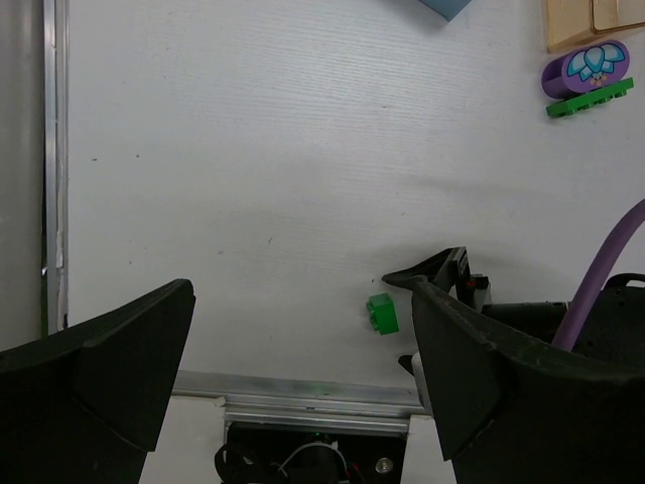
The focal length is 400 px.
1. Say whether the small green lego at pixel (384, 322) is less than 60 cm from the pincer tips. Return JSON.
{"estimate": true}
